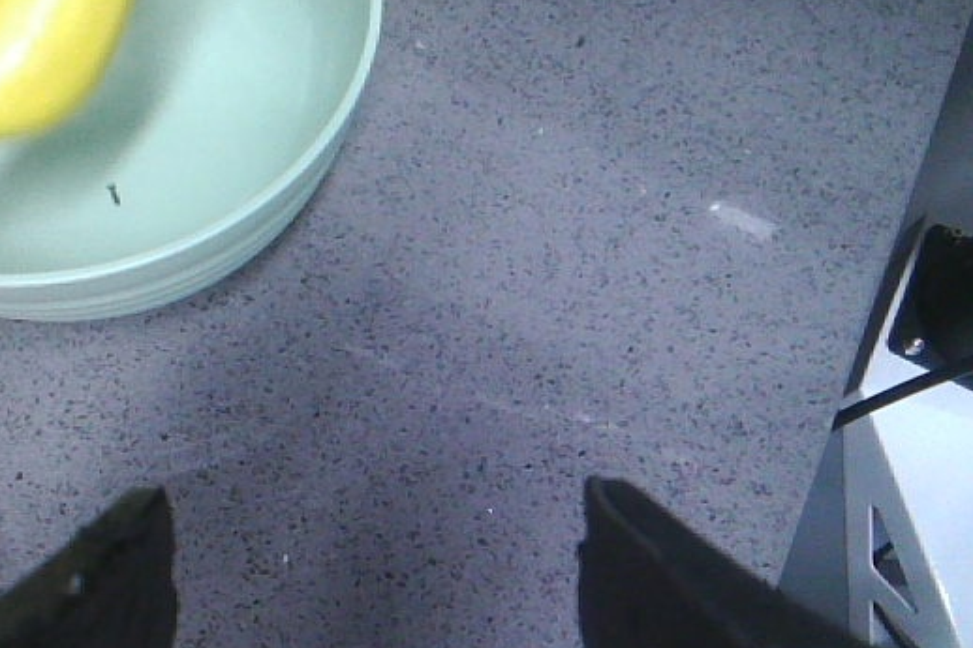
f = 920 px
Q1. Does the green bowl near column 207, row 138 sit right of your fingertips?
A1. Nope.

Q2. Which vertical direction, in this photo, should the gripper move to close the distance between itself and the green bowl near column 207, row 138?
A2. Up.

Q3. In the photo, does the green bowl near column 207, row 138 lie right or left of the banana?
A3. Right.

